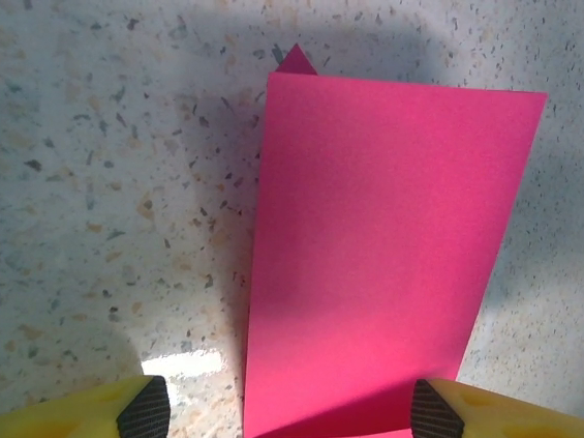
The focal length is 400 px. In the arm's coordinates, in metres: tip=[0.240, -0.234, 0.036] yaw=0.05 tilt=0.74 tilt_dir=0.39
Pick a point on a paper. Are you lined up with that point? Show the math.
Paper: at (388, 260)
Spot straight below the gripper: (227, 352)
Offset right in the image ≈ 0.041 m
Offset up in the image ≈ 0.024 m
Image right, in the arm's axes = (cos(yaw), sin(yaw)) = (cos(0.05), sin(0.05)) = (0.999, 0.050)
Image up, in the arm's axes = (-sin(yaw), cos(yaw)) = (-0.050, 0.999)
Move = offset right · image right + offset up · image up = 0.041 · (0.999, 0.050) + 0.024 · (-0.050, 0.999) = (0.040, 0.026) m
New position = tip + move = (0.240, -0.234) + (0.040, 0.026) = (0.280, -0.208) m
Length of the move = √(0.040² + 0.026²) = 0.048 m
Lined up (within 0.02 m)? 0.048 ≥ 0.02, so no
